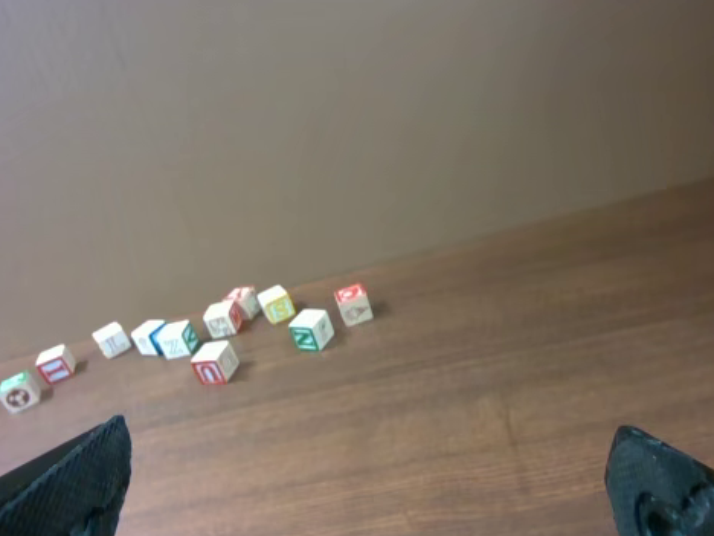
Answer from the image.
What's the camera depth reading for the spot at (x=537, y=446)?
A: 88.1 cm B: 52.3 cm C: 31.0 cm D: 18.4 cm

C

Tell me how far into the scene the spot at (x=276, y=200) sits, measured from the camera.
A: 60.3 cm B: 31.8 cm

A

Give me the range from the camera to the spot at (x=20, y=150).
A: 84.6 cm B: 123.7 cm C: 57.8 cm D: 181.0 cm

C

